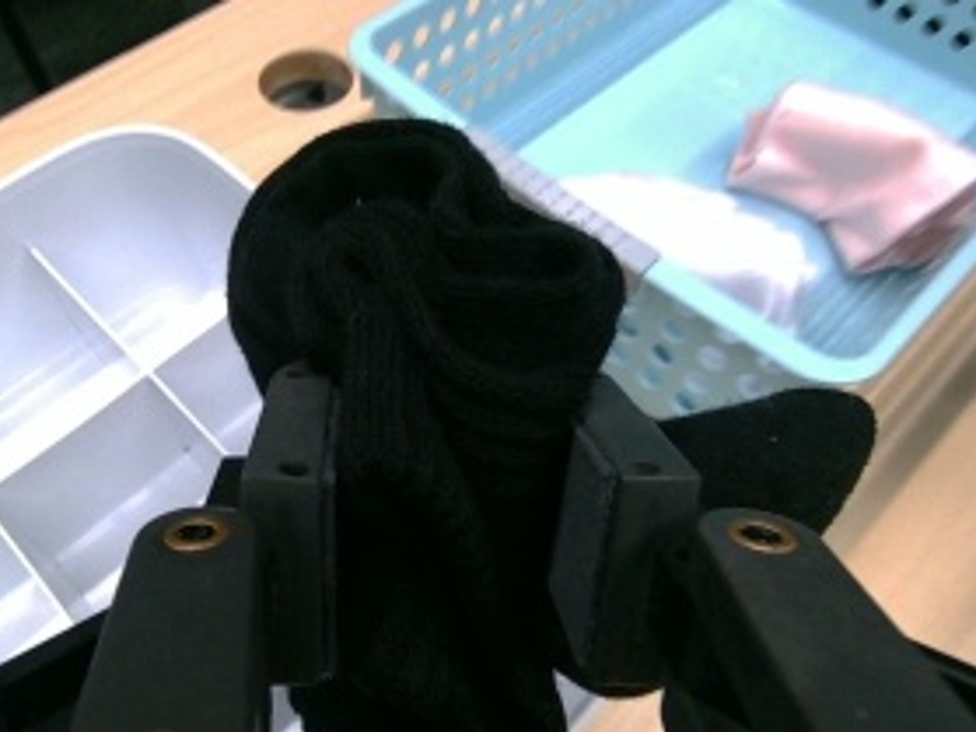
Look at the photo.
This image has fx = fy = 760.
The pink cloth located at (x=872, y=166) — real length? In centimetres, please. Leave out the unit. 8.9
